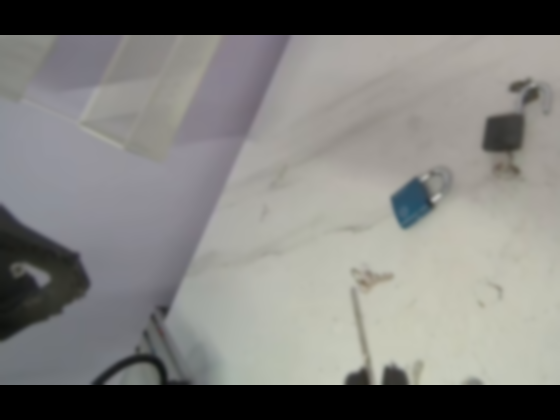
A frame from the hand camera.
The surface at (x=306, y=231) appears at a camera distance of 48cm.
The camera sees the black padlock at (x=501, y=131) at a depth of 28cm.
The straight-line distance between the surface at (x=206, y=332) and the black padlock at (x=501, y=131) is 49cm.
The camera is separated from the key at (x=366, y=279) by 37cm.
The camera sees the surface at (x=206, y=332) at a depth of 61cm.
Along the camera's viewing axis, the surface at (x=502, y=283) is 26cm out.
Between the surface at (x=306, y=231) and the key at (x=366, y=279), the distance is 13cm.
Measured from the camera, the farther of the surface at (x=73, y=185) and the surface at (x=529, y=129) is the surface at (x=73, y=185).
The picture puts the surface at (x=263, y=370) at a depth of 47cm.
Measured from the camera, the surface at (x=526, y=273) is 24cm away.
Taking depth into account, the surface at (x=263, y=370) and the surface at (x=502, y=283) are 30cm apart.
